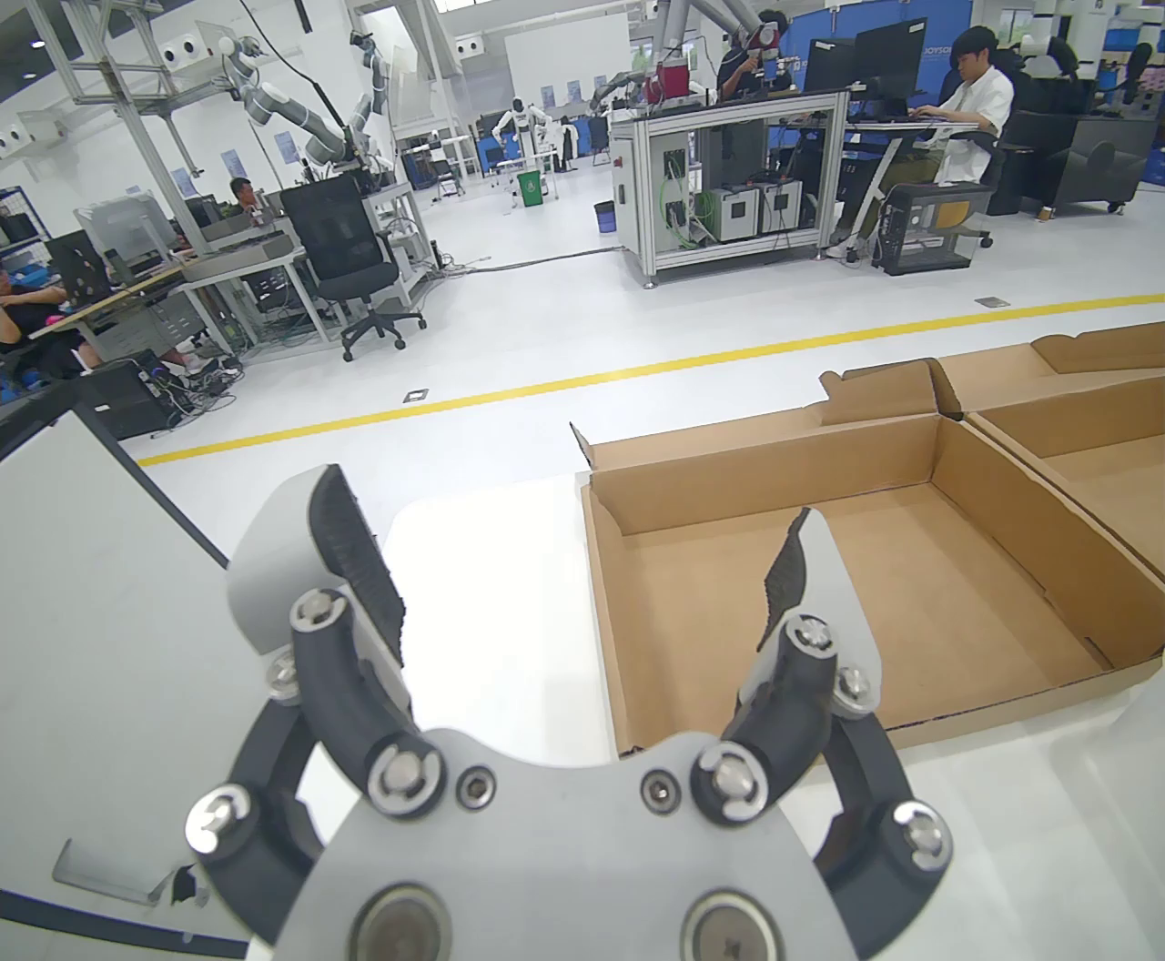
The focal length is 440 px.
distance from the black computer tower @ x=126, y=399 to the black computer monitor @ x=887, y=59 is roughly 487.2 cm
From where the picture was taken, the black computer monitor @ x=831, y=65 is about 250.3 cm away.
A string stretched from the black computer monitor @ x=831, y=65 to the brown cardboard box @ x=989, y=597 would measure 376.9 cm.
